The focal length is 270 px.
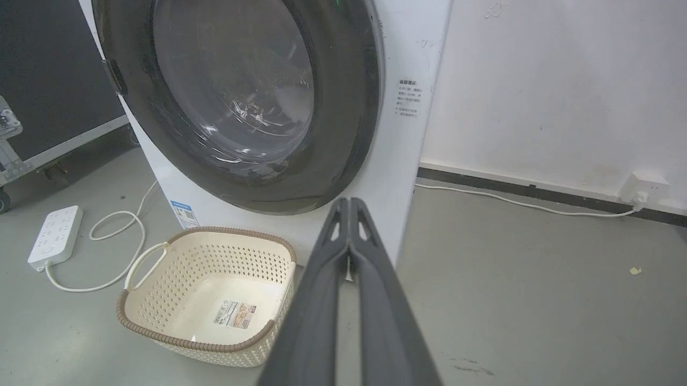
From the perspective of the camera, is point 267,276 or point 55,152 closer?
point 267,276

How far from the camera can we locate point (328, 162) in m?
0.390

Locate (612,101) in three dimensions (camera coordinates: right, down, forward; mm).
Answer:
(734, -247, 671)

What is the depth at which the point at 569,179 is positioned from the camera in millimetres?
826

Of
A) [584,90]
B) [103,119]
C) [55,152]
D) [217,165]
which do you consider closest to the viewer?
[217,165]

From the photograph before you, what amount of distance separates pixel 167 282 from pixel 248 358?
10.43 inches

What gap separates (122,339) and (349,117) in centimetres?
67.3

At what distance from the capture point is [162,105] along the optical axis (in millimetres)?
474

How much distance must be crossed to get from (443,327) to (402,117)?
1.563 ft

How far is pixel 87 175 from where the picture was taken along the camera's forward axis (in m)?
1.056

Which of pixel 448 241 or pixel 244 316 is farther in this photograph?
pixel 448 241

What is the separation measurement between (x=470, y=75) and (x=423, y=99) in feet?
1.822

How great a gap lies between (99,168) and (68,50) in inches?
18.63

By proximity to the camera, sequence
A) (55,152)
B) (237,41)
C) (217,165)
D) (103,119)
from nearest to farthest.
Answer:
1. (237,41)
2. (217,165)
3. (55,152)
4. (103,119)

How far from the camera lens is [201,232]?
1.951ft

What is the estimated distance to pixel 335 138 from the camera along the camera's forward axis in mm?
362

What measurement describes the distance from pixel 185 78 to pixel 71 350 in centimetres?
62.5

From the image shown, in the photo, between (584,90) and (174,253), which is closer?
(174,253)

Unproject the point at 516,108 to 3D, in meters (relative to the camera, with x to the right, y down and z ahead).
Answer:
(0.517, -0.249, 0.765)

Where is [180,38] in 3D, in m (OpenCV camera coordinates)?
(-0.278, -0.263, 0.437)

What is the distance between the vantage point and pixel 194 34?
43.3cm

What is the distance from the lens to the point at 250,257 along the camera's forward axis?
2.038 ft

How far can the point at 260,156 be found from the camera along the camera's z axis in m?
0.498
